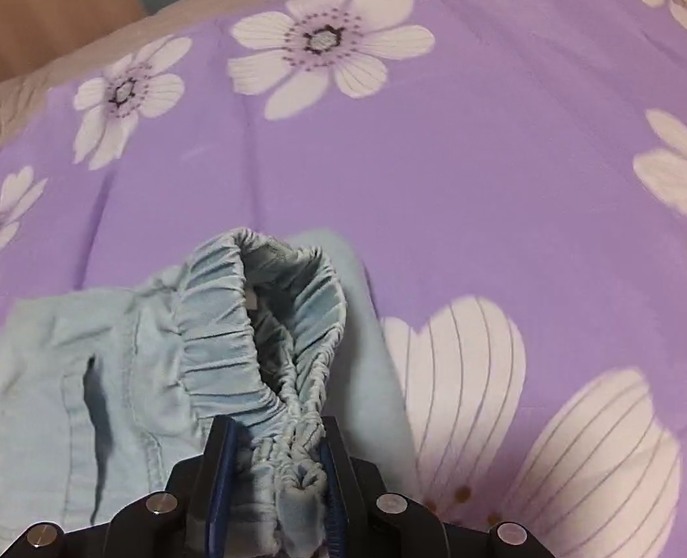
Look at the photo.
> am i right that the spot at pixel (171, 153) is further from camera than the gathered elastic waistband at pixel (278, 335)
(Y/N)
Y
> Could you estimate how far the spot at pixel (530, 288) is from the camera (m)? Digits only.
0.176
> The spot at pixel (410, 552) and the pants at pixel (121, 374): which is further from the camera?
pants at pixel (121, 374)
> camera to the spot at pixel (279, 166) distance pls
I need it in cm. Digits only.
29.6
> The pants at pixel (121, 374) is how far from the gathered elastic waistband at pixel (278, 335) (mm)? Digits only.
69
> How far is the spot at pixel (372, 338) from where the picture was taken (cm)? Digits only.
16.9
